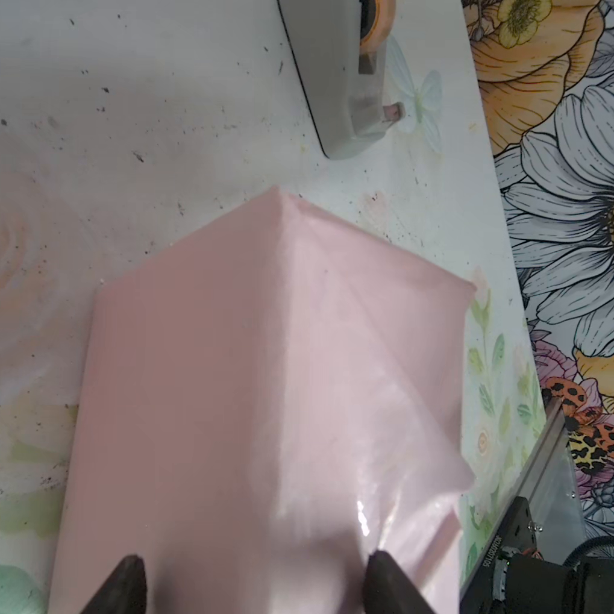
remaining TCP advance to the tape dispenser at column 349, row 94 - 0.25 metres
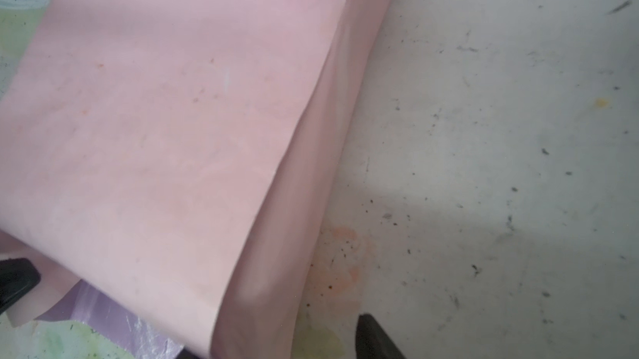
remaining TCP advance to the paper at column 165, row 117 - 0.02 metres
